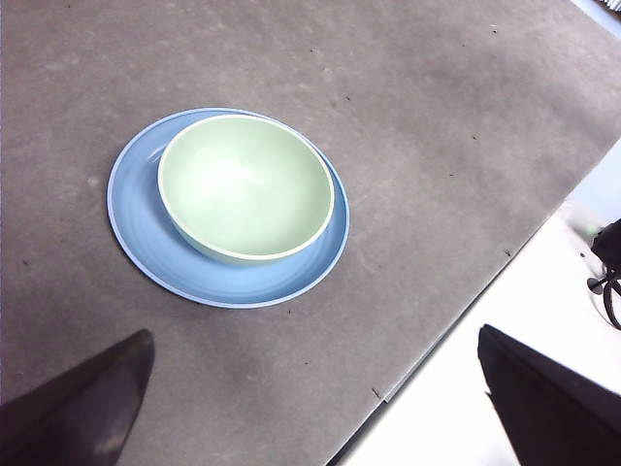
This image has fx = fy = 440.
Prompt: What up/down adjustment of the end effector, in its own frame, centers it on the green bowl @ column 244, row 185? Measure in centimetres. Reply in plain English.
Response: It's 2.9cm down.

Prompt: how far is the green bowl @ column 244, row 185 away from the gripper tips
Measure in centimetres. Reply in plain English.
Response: My estimate: 29.8cm.

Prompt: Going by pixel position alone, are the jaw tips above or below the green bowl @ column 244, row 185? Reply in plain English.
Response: The jaw tips appear below the green bowl @ column 244, row 185 in the image.

